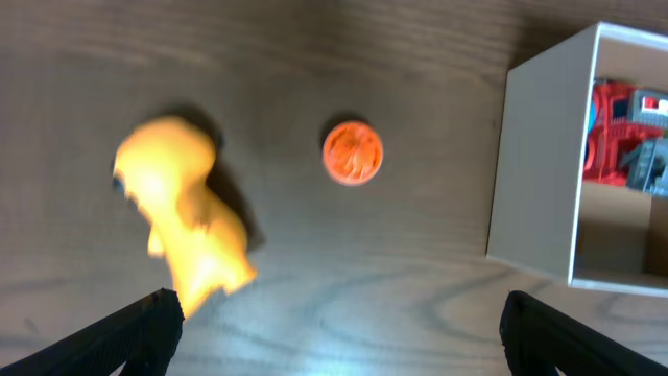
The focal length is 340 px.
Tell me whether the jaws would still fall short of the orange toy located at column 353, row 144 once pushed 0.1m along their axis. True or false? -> True
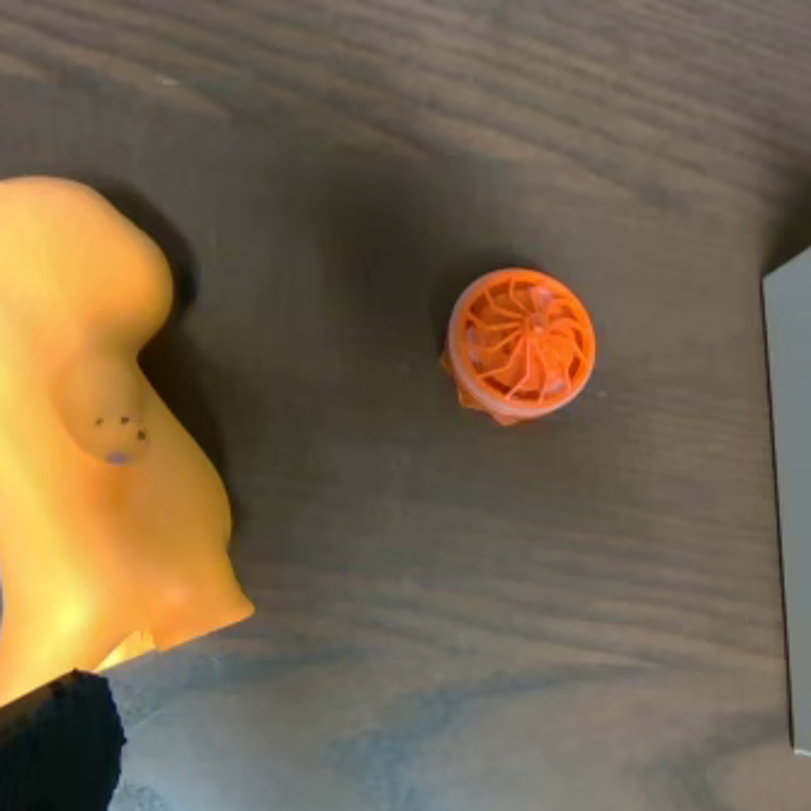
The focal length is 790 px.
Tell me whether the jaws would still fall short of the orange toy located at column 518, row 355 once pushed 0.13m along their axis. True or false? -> True
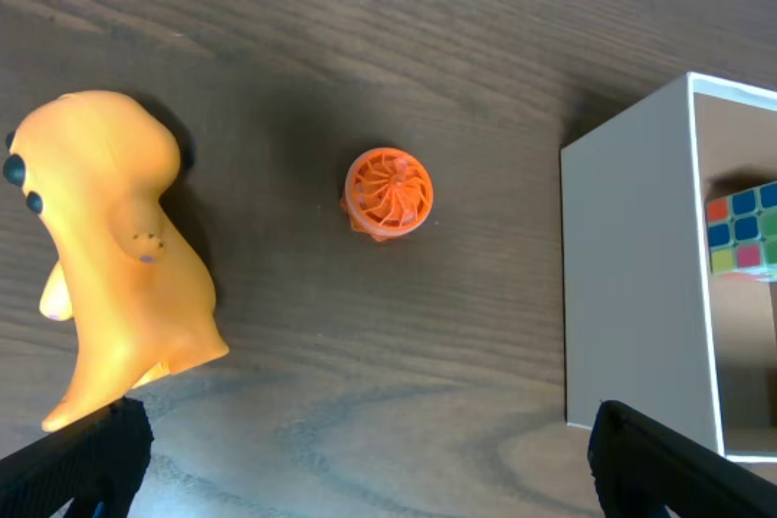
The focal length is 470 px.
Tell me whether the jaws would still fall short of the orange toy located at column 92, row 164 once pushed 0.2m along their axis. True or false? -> False
